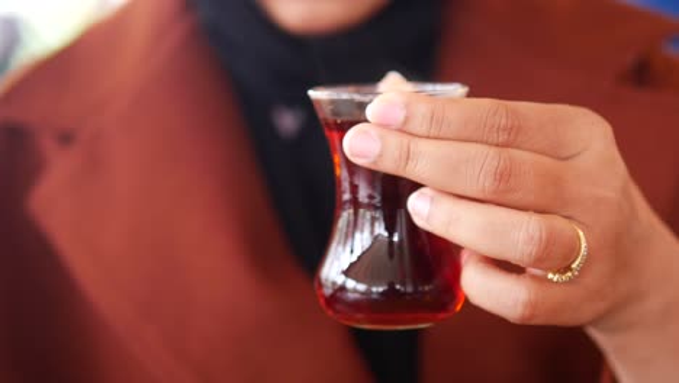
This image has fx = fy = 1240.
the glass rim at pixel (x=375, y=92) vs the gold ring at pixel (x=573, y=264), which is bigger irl glass rim
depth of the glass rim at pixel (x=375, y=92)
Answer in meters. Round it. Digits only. 0.44
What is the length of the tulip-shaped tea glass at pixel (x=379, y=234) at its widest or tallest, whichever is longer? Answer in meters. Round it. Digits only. 0.09
